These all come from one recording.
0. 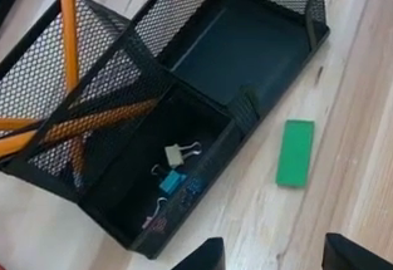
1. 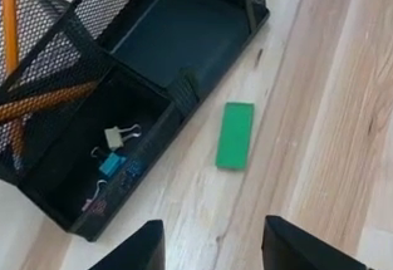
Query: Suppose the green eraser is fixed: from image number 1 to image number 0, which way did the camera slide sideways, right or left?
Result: left
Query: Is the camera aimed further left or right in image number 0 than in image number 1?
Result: left
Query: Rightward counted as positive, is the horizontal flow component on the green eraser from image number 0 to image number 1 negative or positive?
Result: negative
